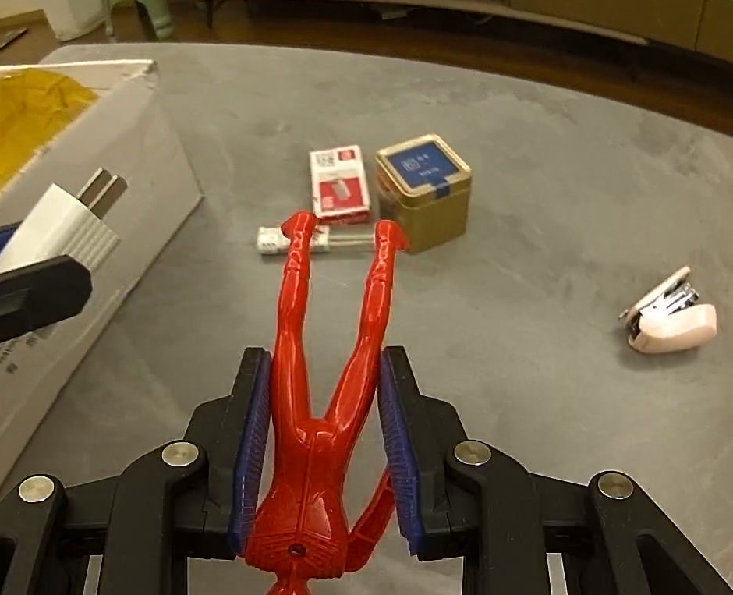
### i need the depth for the pink stapler located at 673,318
In cm, please. No need to be exact. Answer in JSON.
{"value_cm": 23}

### Can you tell how far the point at 250,334 is from the camera? In cm, please. No need to be exact. Answer in JSON.
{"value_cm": 28}

### Give an estimate of the distance between the point at 413,50 and the pink stapler located at 673,318. In cm, please. No need to be exact. Answer in JSON.
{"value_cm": 134}

### Give me the range from the camera to the point at 104,419. In cm, please. No need to be exact. Answer in JSON.
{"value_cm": 24}

### Depth reading at the point at 600,409? In cm, please. No need to be exact. Answer in JSON.
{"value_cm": 23}

### Looking at this photo, what's the depth of the point at 592,359? In cm, please. No need to be exact. Answer in JSON.
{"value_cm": 25}

### Which is the more faraway one, the point at 75,12 or the point at 413,50? Answer in JSON.
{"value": "point at 75,12"}

